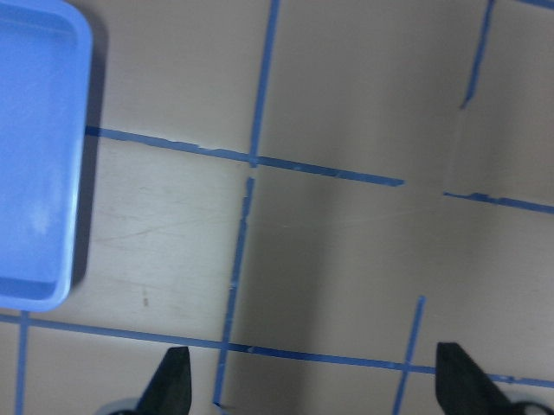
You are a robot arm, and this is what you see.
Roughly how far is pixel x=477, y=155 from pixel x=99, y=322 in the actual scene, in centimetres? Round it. 50 cm
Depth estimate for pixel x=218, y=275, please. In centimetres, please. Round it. 49 cm
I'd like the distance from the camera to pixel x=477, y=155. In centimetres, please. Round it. 49 cm
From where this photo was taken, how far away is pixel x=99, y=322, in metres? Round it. 0.49 m
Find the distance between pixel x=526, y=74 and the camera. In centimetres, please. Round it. 48 cm
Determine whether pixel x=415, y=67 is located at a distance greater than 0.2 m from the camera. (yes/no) yes
